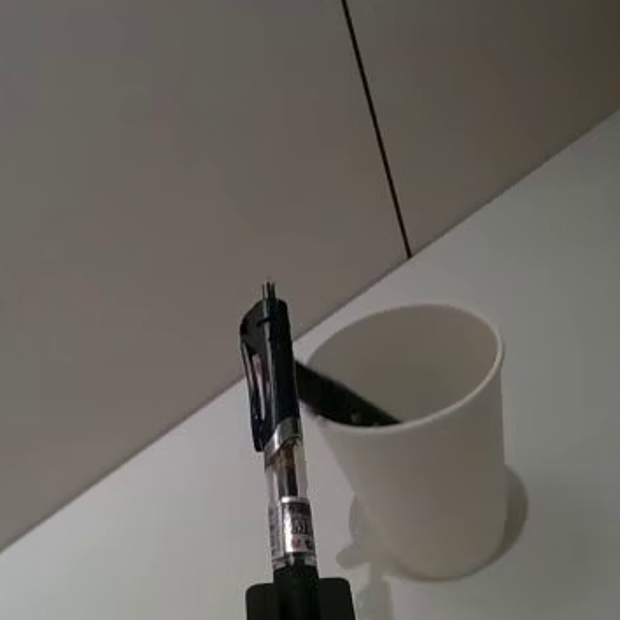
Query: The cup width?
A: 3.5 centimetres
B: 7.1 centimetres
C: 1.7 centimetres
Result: B
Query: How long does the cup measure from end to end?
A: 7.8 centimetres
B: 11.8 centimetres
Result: B
